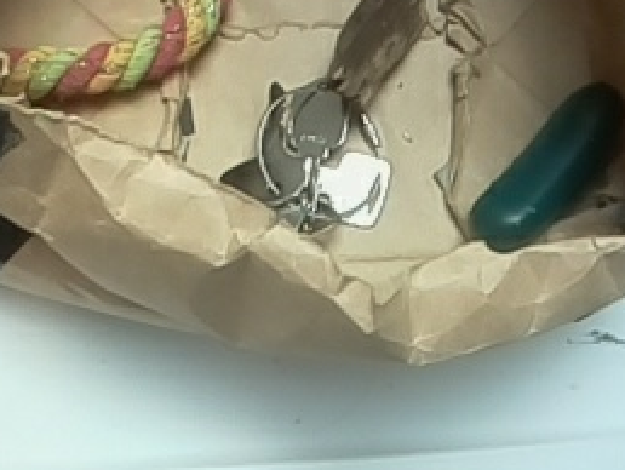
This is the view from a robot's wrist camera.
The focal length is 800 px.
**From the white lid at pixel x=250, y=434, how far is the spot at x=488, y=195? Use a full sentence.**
As the crow flies, the white lid at pixel x=250, y=434 to the spot at x=488, y=195 is 11.8 cm.

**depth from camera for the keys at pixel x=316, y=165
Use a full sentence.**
From where the picture was taken, the keys at pixel x=316, y=165 is about 29.8 cm away.

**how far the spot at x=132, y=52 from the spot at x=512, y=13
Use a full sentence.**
The spot at x=132, y=52 and the spot at x=512, y=13 are 14.3 cm apart.

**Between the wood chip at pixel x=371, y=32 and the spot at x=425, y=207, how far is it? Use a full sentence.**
distance from the spot at x=425, y=207 to the wood chip at pixel x=371, y=32 is roughly 6.5 cm

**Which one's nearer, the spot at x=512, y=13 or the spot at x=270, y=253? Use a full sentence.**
Out of the spot at x=512, y=13 and the spot at x=270, y=253, closest to the camera is the spot at x=270, y=253.

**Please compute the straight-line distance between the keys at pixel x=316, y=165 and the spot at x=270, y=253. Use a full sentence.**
The real-world distance between the keys at pixel x=316, y=165 and the spot at x=270, y=253 is approximately 12.8 cm.

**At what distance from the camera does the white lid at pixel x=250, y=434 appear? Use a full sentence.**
The z-distance from the camera to the white lid at pixel x=250, y=434 is 28.2 cm.

